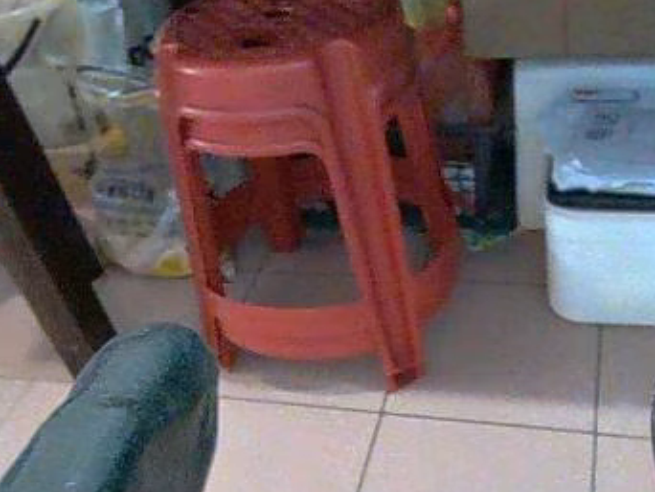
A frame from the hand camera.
If I'm looking through this camera, how far away is the surface at (22, 244) in centimeters? Format: JSON
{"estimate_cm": 99}
If I'm looking through this camera, how far away is the surface at (508, 389) in centimeters? Format: JSON
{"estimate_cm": 101}
If I'm looking through this camera, how far away is the surface at (87, 412) in centimeters? Format: JSON
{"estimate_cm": 8}
If I'm looking through this camera, how far away is the surface at (83, 117) in centimeters? Format: JSON
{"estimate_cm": 124}
If I'm looking through this camera, how far away is the surface at (575, 48) in centimeters? Format: JSON
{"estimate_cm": 108}
